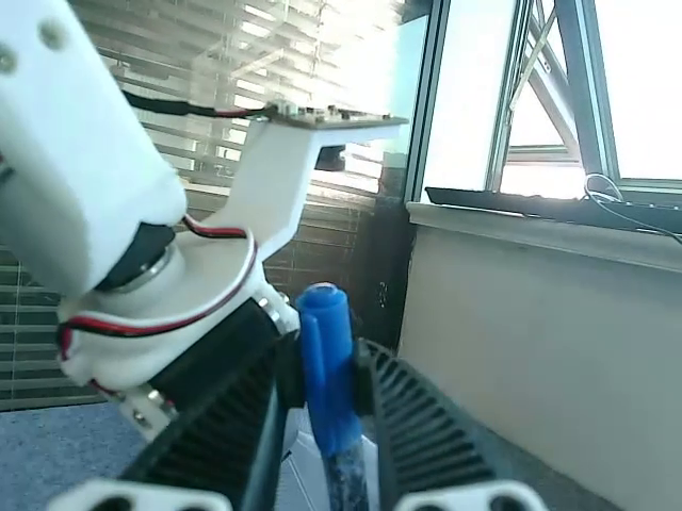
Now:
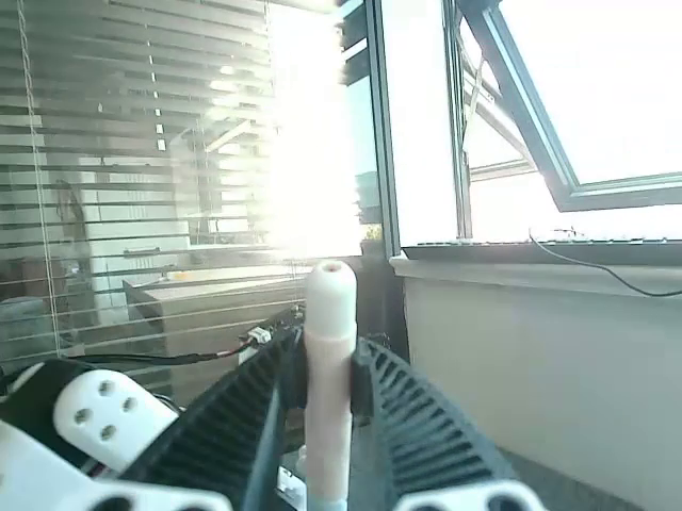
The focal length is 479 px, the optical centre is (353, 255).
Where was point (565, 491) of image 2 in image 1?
[548, 480]
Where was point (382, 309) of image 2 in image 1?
[385, 256]
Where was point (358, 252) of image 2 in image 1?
[374, 191]
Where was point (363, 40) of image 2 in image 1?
out of view
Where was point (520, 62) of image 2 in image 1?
[593, 29]
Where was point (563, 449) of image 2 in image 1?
[554, 437]
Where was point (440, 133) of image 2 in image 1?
[490, 85]
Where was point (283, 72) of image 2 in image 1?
out of view
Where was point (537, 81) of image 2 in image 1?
[606, 54]
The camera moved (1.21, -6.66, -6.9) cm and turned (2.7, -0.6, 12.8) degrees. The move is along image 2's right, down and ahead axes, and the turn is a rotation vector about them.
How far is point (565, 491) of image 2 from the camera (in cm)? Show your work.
In image 1: (548, 480)
Lens distortion: small
Without the rotation = (548, 480) rotated by (-2.7, 0.6, -12.8) degrees = (607, 458)
Parallax in x = 607 - 565 = 42 px
Pixels from centre = 607 - 353 = 254 px
Depth = (focal length · move right - pixels from centre · move ahead) / parallax = (479 · 1.21 - 254 · (-6.9)) / 42 = (579.59 - (-1752.6)) / 42 = 2332.19 / 42 = 55.5 cm
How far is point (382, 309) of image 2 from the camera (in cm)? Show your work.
In image 1: (385, 256)
Lens distortion: small
Without the rotation = (385, 256) rotated by (-2.7, 0.6, -12.8) degrees = (392, 271)
Parallax in y = 271 - 309 = -38 px
Pixels from centre = 271 - 255 = 16 px
Depth = (focal length · move down - pixels from centre · move ahead) / parallax = (479 · (-6.66) - 16 · (-6.9)) / (-38) = (-3190.14 - (-110.4)) / (-38) = -3079.74 / (-38) = 81.0 cm
